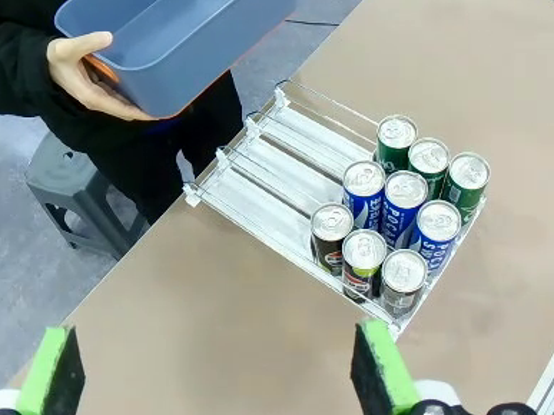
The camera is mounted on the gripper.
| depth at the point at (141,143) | 35.6in |
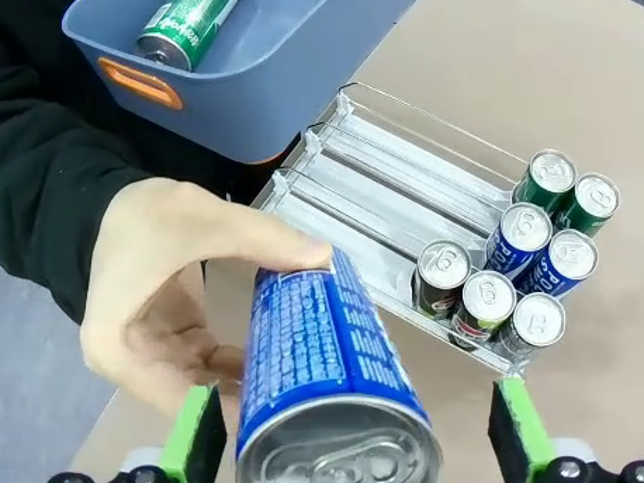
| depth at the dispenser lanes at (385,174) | 25.5in |
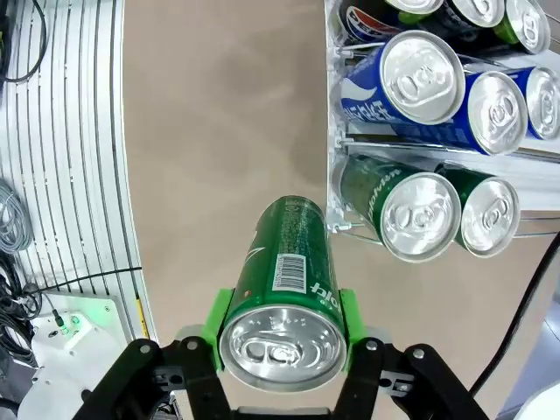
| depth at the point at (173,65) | 10.4in |
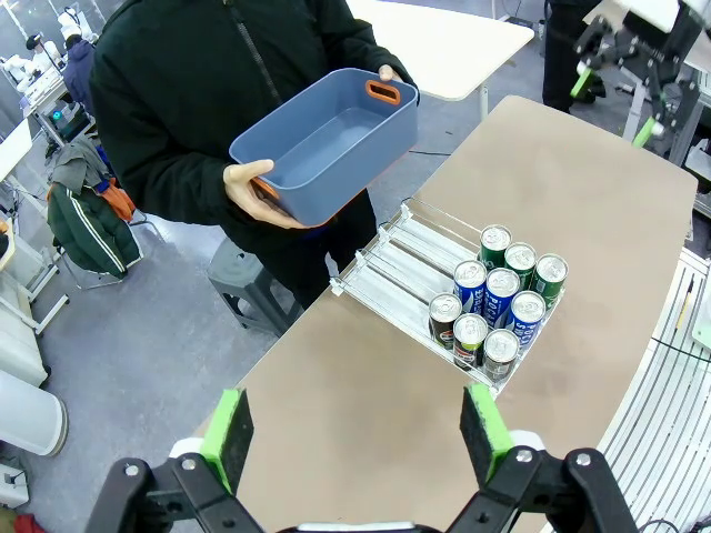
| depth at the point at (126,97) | 21.6in |
